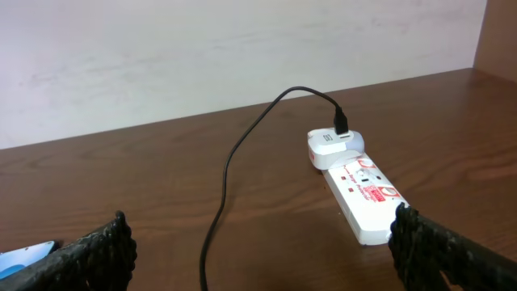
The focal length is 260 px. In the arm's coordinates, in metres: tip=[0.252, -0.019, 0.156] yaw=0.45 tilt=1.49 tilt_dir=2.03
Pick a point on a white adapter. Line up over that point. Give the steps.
White adapter: pixel (331, 145)
Going straight down, the gripper lands: below the picture
Gap right in the picture ≈ 0.079 m
Gap up in the picture ≈ 0.222 m
Picture right, in the arm's axes = (cos(yaw), sin(yaw)) = (cos(0.45), sin(0.45)) = (0.900, 0.435)
Picture up, in the arm's axes = (-sin(yaw), cos(yaw)) = (-0.435, 0.900)
Move = gap right * picture right + gap up * picture up = 0.079 * (0.900, 0.435) + 0.222 * (-0.435, 0.900) = (-0.025, 0.234) m
Goal = tip + move = (0.252, -0.019) + (-0.025, 0.234) = (0.227, 0.215) m
Distance to move = sqrt((-0.025)^2 + 0.234^2) = 0.235 m
Lined up already (within 0.02 m)? 0.235 >= 0.02, so no
